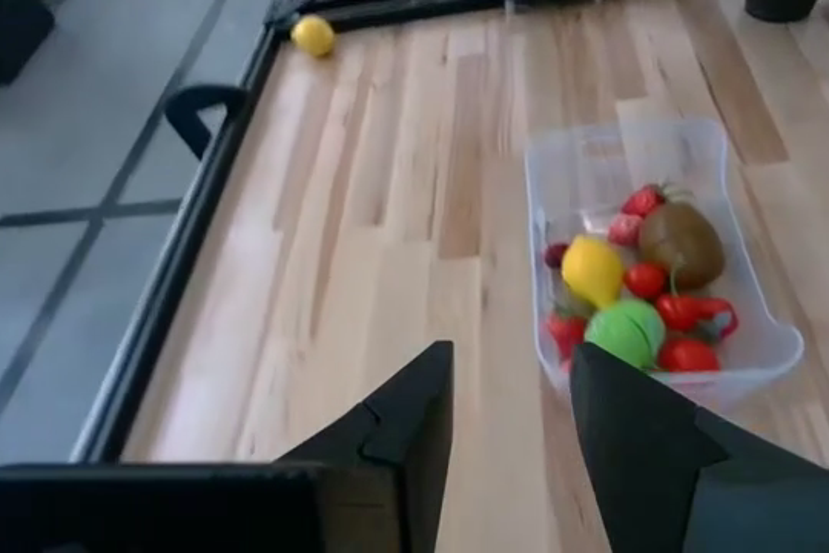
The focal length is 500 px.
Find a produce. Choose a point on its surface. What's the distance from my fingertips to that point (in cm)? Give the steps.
Where the fingertips would meet: pixel (523, 368), depth ≈ 11.0 cm
Produce: pixel (624, 331), depth ≈ 30.3 cm
Forward = object depth - fingertip depth = 30.3 - 11.0 = 19.3 cm
Right of the fingertips ≈ 8.0 cm
Down from the fingertips ≈ 1.1 cm
Distance = √(forward² + right² + down²) = √(19.3² + 8.0² + 1.1²) = 20.9 cm
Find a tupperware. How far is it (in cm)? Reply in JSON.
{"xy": [590, 162], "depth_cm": 38.8}
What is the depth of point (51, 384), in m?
1.429
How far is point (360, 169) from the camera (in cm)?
49.2
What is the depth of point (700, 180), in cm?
38.6
